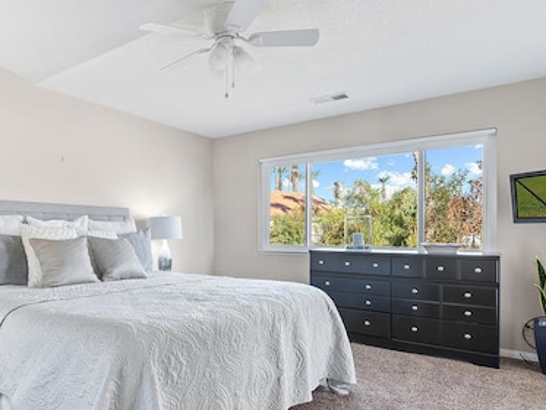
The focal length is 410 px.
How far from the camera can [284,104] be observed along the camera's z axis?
4524 mm

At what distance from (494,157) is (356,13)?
2.23 metres

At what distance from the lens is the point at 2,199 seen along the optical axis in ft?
10.4

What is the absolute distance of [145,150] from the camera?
476 centimetres

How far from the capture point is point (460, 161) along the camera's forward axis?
4.48 metres

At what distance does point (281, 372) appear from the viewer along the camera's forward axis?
213 cm

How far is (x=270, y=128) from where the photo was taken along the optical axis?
545 cm

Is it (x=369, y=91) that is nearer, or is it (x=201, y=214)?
(x=369, y=91)

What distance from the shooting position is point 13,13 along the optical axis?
2651 mm

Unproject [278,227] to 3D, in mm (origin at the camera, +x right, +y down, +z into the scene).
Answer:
(38, 314, 5456)

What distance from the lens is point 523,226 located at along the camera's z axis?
13.5 ft

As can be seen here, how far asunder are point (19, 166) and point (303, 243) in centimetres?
338

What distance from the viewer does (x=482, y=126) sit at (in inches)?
171

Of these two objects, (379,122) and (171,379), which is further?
(379,122)

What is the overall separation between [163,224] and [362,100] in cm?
247

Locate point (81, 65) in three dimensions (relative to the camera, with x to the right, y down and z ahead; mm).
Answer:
(-1594, -1153, 3256)

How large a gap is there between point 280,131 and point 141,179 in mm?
1890

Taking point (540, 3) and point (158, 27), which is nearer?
point (158, 27)

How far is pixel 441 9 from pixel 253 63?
1175 mm

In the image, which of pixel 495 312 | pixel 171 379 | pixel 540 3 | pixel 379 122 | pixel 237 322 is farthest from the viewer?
pixel 379 122

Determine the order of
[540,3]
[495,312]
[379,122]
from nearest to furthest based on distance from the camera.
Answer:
[540,3] < [495,312] < [379,122]

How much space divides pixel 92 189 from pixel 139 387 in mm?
3154

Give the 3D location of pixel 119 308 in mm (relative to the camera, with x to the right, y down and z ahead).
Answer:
(-753, 504, 1857)
